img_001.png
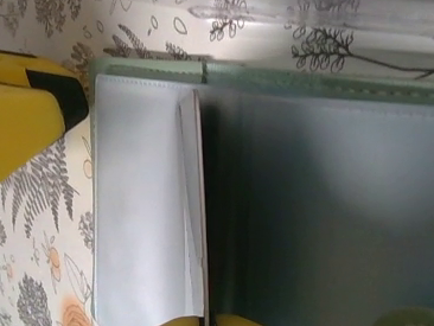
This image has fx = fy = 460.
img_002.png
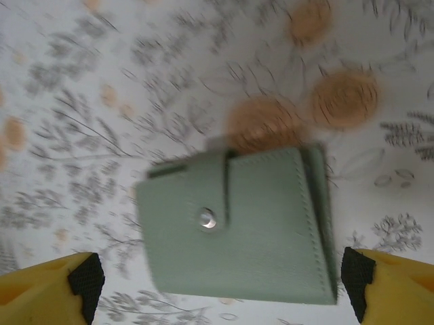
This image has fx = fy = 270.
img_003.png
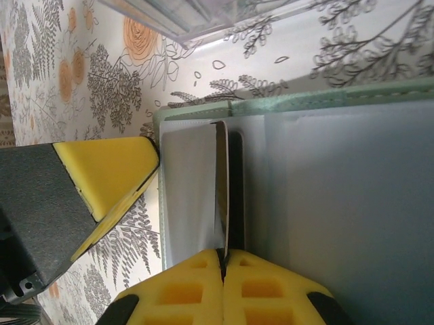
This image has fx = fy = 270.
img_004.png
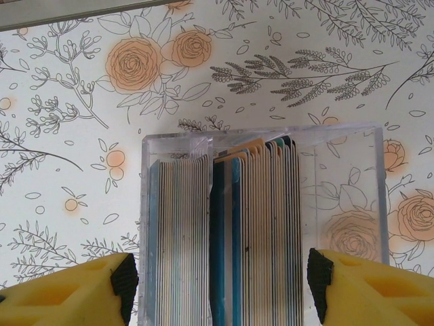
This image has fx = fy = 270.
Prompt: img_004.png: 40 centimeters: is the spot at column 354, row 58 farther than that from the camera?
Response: No.

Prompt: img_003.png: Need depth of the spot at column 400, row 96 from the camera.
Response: Approximately 6.3 centimeters.

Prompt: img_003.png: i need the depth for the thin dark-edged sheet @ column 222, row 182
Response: Approximately 9.5 centimeters.

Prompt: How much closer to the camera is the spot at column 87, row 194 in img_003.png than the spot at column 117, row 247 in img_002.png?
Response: 9.3 centimeters.

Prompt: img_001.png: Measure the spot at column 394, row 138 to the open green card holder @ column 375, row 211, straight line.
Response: Approximately 1.5 centimeters.

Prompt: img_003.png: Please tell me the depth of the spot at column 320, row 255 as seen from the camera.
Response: Approximately 7.8 centimeters.

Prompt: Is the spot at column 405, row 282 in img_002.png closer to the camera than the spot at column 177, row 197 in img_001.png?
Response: Yes.

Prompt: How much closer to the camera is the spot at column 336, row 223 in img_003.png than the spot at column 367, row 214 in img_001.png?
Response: 2.0 centimeters.

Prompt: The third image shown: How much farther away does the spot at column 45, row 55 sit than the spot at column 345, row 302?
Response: Approximately 21.7 centimeters.

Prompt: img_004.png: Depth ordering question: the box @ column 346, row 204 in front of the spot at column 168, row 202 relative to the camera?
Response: No.

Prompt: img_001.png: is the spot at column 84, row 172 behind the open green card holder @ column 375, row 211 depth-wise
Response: Yes.

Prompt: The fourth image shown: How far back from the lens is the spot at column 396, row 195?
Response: Approximately 15.5 centimeters.

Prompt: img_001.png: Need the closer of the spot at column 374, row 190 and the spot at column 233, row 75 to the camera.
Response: The spot at column 374, row 190.

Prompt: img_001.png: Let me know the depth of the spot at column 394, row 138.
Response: Approximately 8.9 centimeters.

